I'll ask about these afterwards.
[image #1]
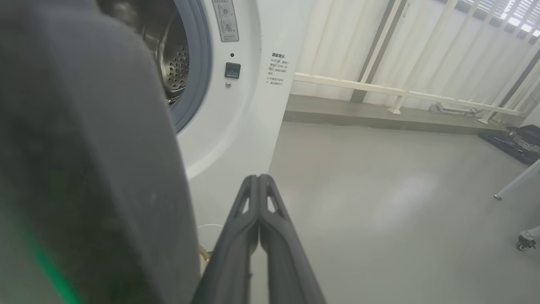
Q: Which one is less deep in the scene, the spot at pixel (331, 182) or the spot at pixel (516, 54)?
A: Of the spot at pixel (331, 182) and the spot at pixel (516, 54), the lower depth value goes to the spot at pixel (331, 182).
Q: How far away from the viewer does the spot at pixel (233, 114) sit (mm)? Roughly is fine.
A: Seen from the camera, the spot at pixel (233, 114) lies at a depth of 367 mm.
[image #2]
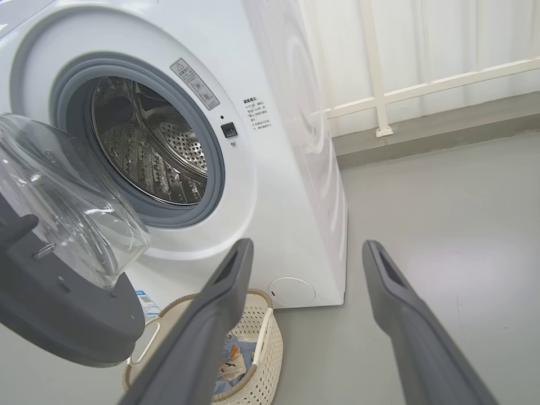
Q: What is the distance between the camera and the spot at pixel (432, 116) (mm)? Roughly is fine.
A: In this image, the depth of the spot at pixel (432, 116) is roughly 1130 mm.
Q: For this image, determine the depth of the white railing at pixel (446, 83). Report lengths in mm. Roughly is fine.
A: Seen from the camera, the white railing at pixel (446, 83) lies at a depth of 979 mm.
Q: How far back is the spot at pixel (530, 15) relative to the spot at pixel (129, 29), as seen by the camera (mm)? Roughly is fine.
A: The depth offset of the spot at pixel (530, 15) relative to the spot at pixel (129, 29) is 422 mm.
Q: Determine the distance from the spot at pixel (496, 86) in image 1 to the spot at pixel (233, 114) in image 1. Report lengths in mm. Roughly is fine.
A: The spot at pixel (233, 114) in image 1 lies at a distance from the spot at pixel (496, 86) in image 1 of about 2041 mm.
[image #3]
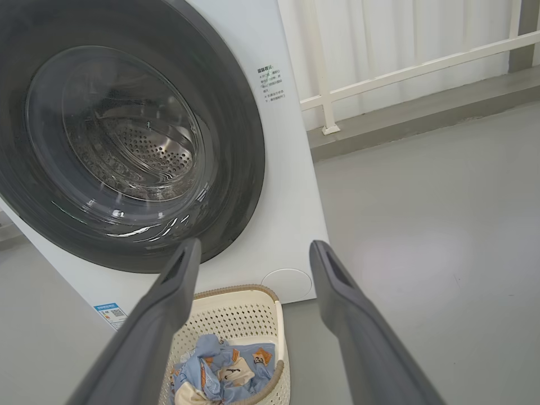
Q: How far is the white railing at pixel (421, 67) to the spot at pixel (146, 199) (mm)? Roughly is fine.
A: The spot at pixel (146, 199) lies at a distance from the white railing at pixel (421, 67) of about 1151 mm.
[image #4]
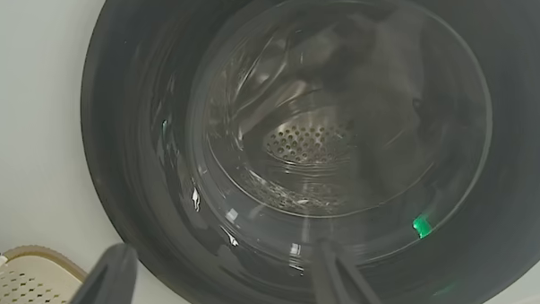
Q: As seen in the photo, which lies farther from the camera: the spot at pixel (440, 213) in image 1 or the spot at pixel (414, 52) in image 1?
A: Of the spot at pixel (440, 213) in image 1 and the spot at pixel (414, 52) in image 1, the more remote from the camera is the spot at pixel (414, 52) in image 1.
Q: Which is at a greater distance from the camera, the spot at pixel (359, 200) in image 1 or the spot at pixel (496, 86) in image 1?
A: Of the spot at pixel (359, 200) in image 1 and the spot at pixel (496, 86) in image 1, the more distant from the viewpoint is the spot at pixel (496, 86) in image 1.
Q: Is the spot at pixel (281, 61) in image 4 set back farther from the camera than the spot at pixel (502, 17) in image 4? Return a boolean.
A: True
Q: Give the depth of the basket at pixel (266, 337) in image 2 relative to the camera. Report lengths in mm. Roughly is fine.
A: The basket at pixel (266, 337) in image 2 sits 465 mm from the camera.
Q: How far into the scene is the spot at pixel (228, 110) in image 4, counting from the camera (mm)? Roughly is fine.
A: The distance between the lens and the spot at pixel (228, 110) in image 4 is 451 mm.
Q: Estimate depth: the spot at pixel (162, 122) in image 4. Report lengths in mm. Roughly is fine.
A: The spot at pixel (162, 122) in image 4 is at a depth of 401 mm.
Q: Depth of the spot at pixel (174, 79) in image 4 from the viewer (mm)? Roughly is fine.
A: From where the picture was taken, the spot at pixel (174, 79) in image 4 is about 389 mm away.
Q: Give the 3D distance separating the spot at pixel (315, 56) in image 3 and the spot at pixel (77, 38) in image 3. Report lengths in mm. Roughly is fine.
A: Measured point to point, the spot at pixel (315, 56) in image 3 and the spot at pixel (77, 38) in image 3 are 915 mm apart.
